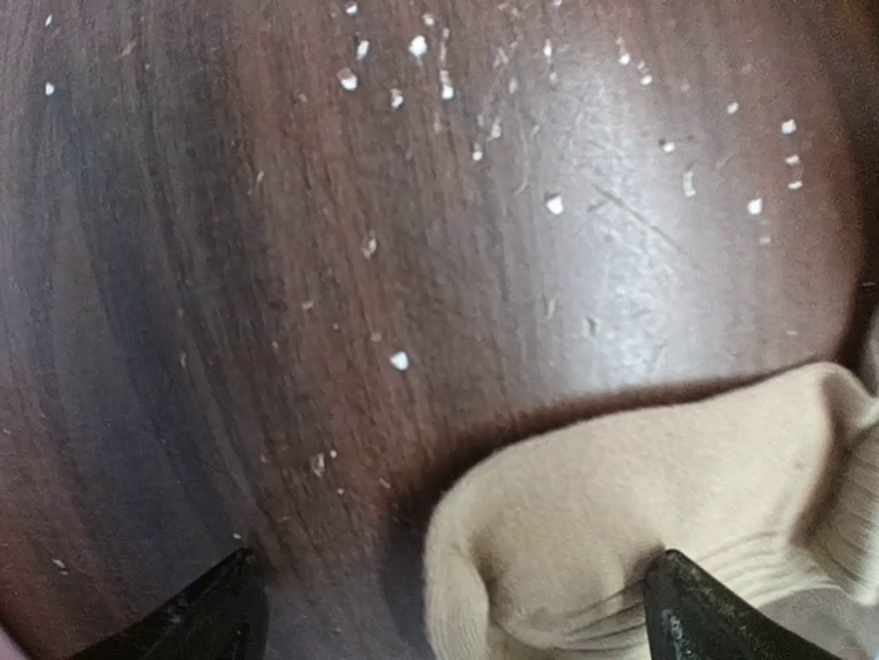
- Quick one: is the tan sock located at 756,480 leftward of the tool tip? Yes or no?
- no
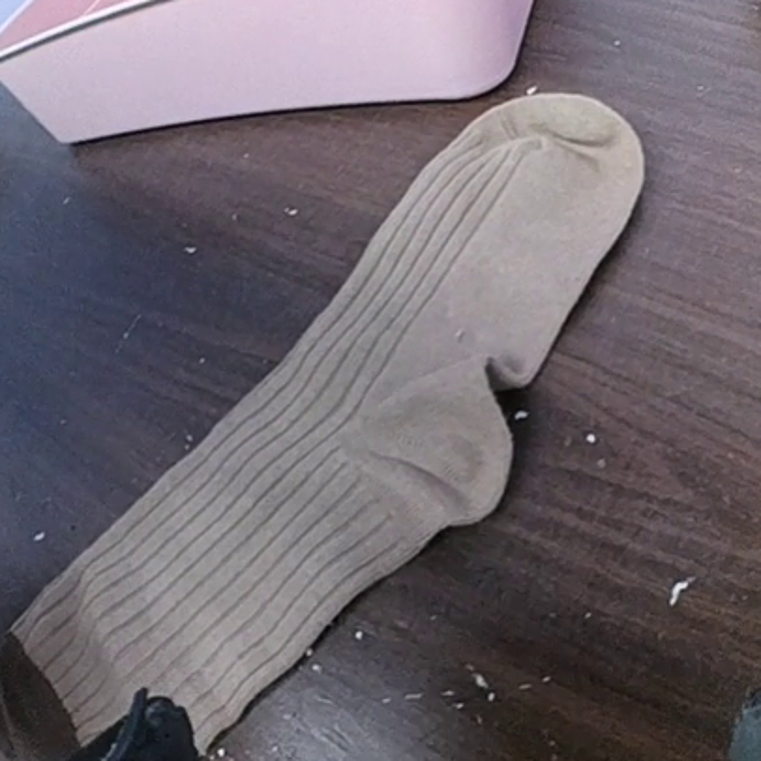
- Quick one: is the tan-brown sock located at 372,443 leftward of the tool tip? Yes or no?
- yes
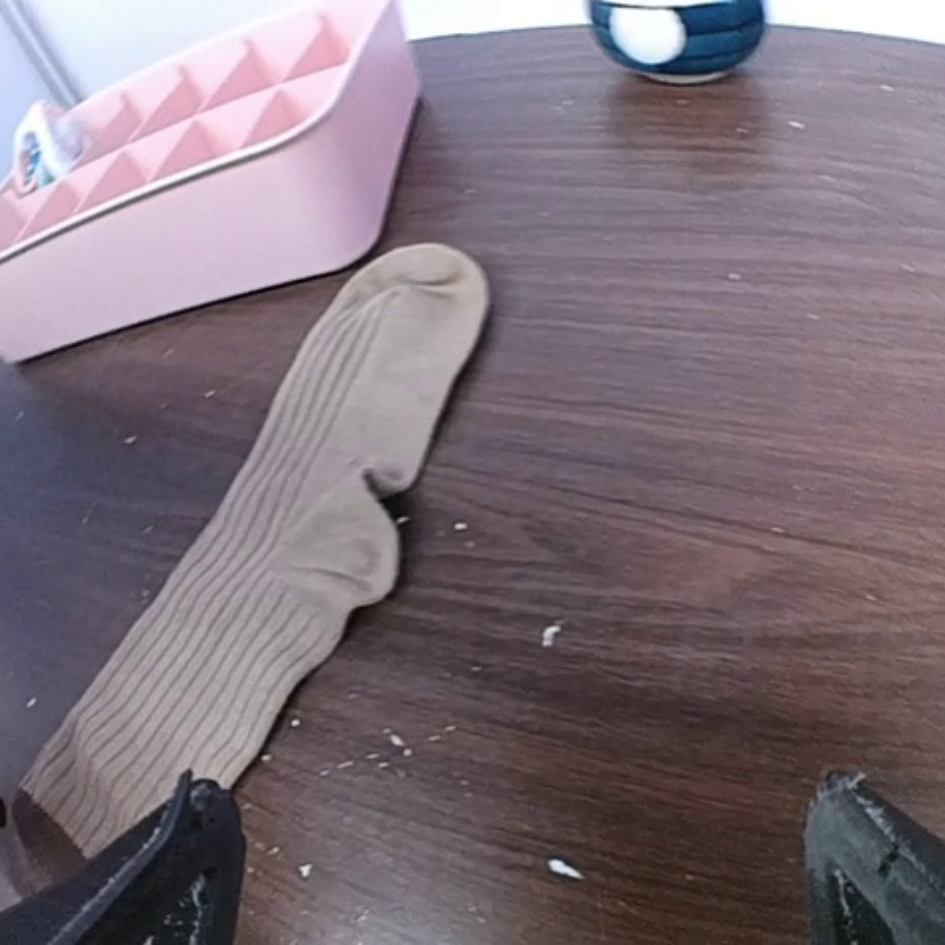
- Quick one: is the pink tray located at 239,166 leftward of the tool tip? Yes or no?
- yes
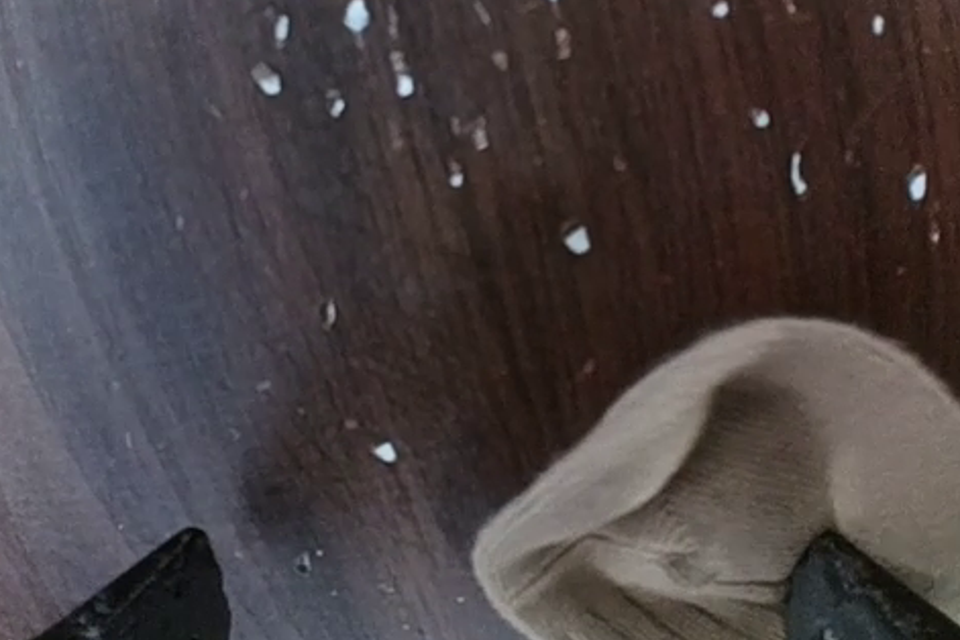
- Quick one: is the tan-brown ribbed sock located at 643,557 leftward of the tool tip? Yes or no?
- no
